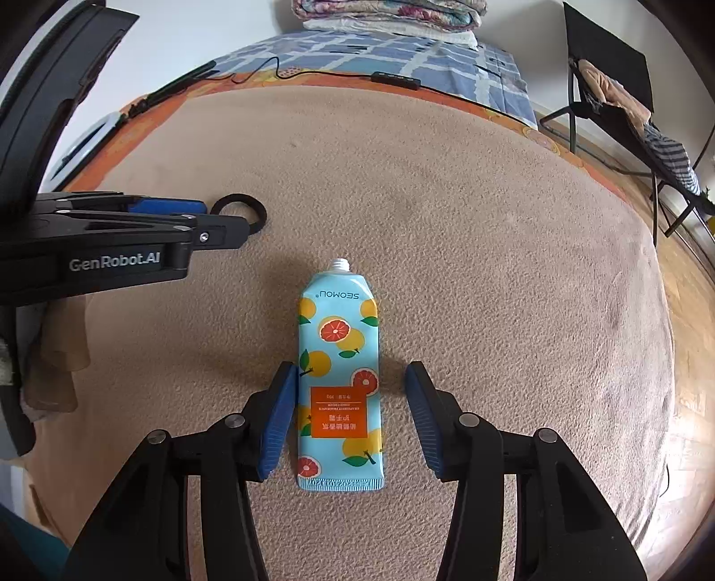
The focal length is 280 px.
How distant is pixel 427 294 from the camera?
137 mm

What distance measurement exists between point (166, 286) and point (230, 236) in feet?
0.194

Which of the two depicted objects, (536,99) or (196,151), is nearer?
(196,151)

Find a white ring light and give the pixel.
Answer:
(85, 148)

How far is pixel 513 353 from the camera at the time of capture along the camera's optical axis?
4.83 inches

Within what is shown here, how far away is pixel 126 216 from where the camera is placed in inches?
2.60

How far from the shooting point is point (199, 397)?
11.3 centimetres

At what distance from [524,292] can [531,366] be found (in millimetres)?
44

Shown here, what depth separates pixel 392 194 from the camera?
16.8cm

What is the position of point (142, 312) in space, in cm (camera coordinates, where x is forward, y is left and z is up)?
(13.2, 12.8, -0.9)

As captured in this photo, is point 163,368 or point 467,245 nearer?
point 163,368

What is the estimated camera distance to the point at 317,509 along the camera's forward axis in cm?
9.2

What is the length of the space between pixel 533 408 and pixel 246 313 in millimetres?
156

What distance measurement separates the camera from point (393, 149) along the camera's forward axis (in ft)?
0.623

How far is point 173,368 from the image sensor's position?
0.119 metres

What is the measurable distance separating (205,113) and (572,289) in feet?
1.317

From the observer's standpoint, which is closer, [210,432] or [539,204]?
[210,432]

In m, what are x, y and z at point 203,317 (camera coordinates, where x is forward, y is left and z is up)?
(0.132, 0.080, -0.011)
